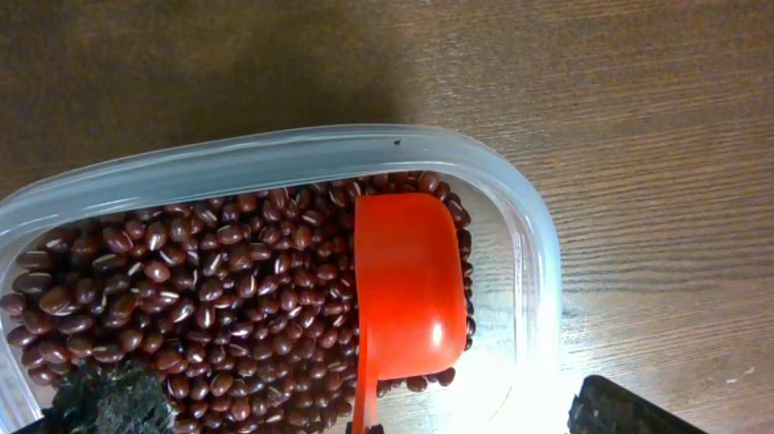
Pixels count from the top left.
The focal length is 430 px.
### Does the TCP fall short of the red plastic scoop after 1.9 centimeters along its heading? (Y/N)
Y.

### Sideways move to line up with the red plastic scoop, please. Use a full sentence.
I need to move sideways to line up with the red plastic scoop, and the move is 1.0 centimeters to the right.

### Robot, how far up or down in your own frame do you need to shift to line up with the red plastic scoop? Use a full sentence.
Seen from the wrist camera, the red plastic scoop sits off the gripper axis vertically, at 1.2 centimeters up.

